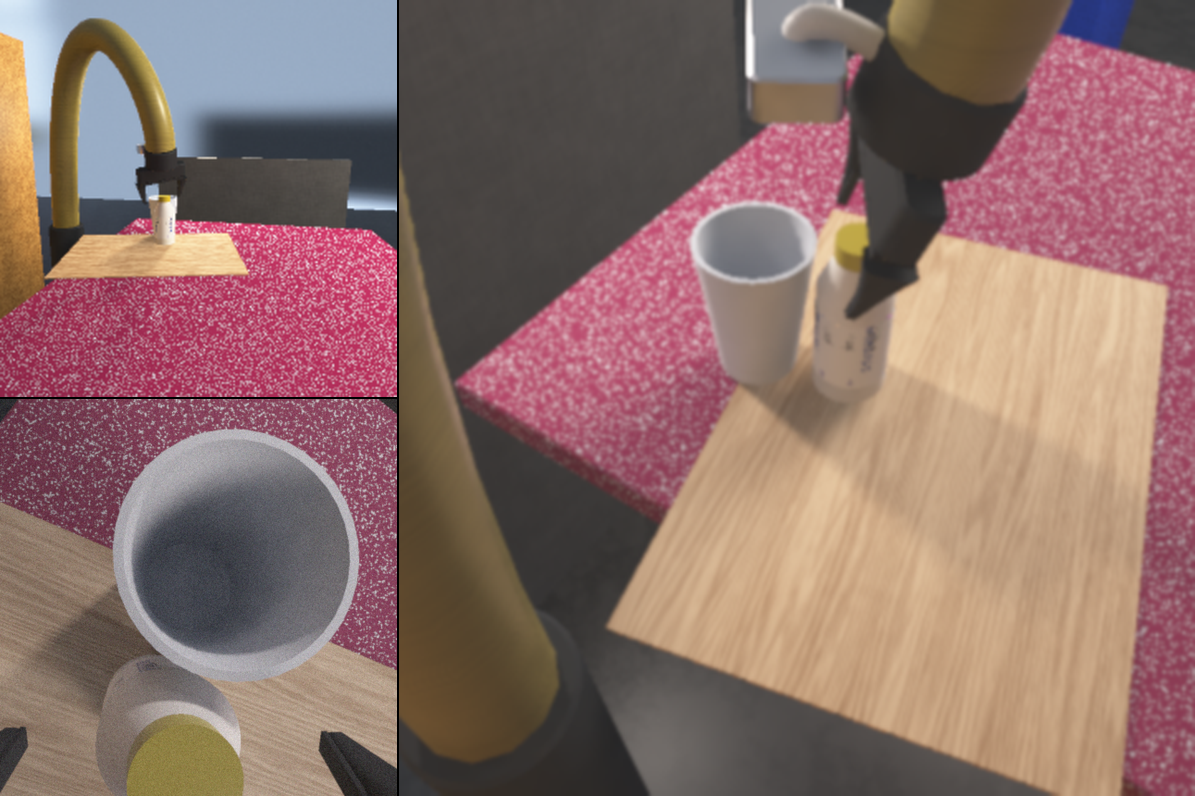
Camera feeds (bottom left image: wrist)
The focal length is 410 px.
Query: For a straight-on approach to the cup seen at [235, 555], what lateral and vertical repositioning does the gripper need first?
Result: 30 millimeters to the right, then 37 millimeters up
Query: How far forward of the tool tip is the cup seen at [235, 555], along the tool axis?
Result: 105 millimeters
